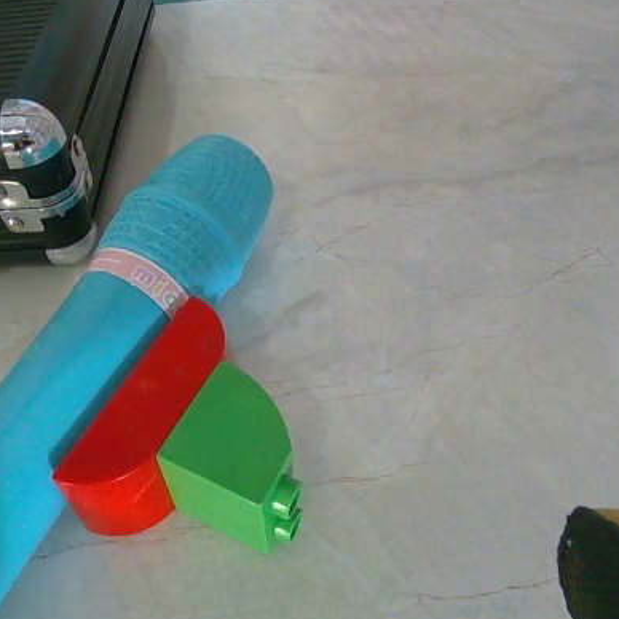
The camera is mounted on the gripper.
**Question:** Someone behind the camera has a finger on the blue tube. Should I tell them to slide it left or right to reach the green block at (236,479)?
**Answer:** right

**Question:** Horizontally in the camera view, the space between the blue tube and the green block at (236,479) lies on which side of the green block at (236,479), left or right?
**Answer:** left

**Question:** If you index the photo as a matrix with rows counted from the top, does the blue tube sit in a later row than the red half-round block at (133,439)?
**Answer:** no

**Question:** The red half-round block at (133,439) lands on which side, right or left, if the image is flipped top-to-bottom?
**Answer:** left

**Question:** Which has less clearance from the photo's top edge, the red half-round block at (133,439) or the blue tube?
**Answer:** the blue tube

